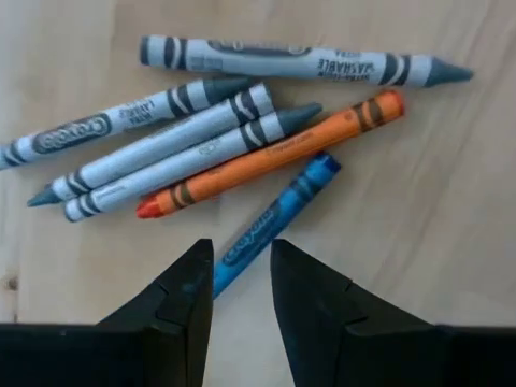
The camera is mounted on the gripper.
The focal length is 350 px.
Sliding the orange crayon at (375, 112) straight sideways in the image until it meets the grey crayon at (260, 59), which direction would it travel: left or right?
left

If each object's y is its pixel distance from the top edge of the image, which is nearer zero, the grey crayon at (260, 59) or the blue crayon at (323, 168)?
the grey crayon

Tracing a straight line with your finger from the grey crayon at (260, 59) toward the orange crayon at (375, 112), do you move right or left?
right

